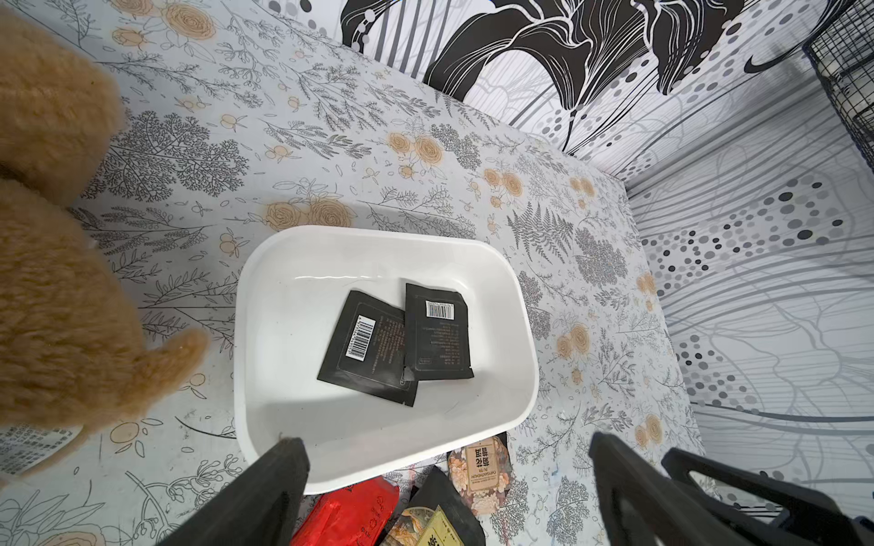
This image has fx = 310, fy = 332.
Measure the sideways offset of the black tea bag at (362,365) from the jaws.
6.8cm to the left
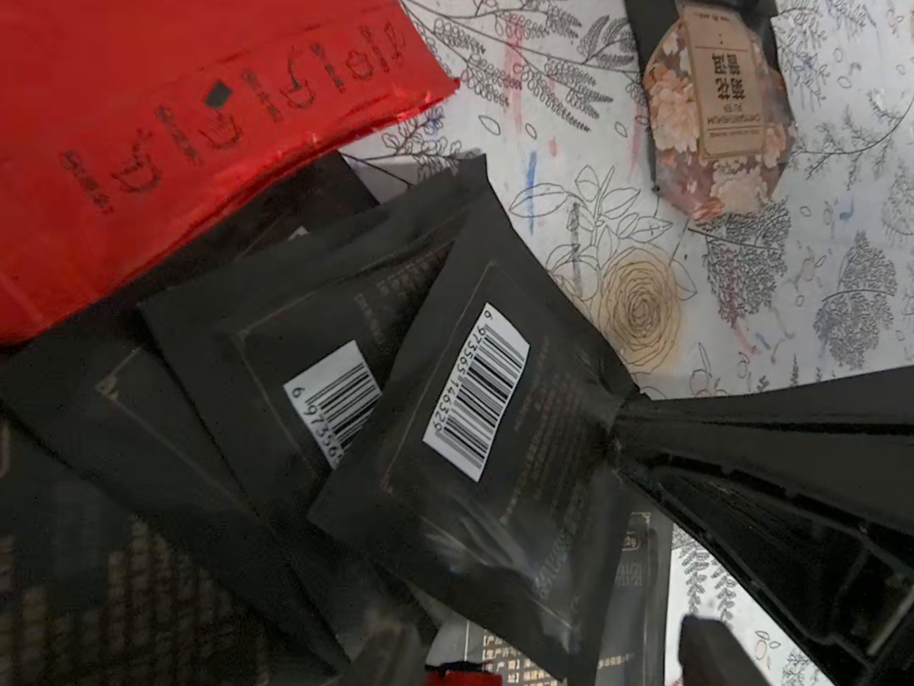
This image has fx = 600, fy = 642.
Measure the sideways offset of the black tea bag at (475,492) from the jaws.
1.4cm to the left
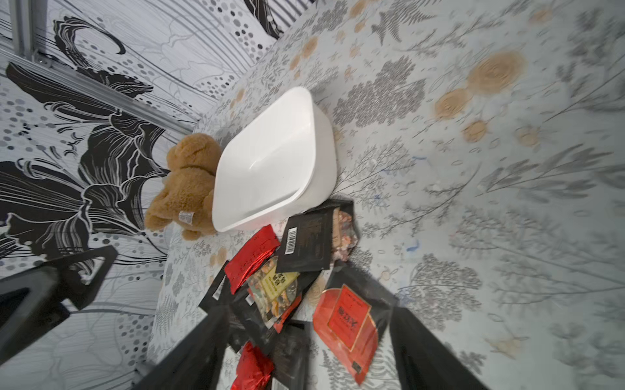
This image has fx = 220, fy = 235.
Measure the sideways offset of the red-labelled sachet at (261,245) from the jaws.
7.9cm to the left
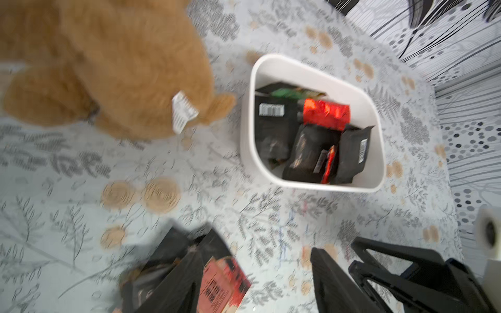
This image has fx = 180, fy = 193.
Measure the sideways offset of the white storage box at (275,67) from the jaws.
3.2cm to the right
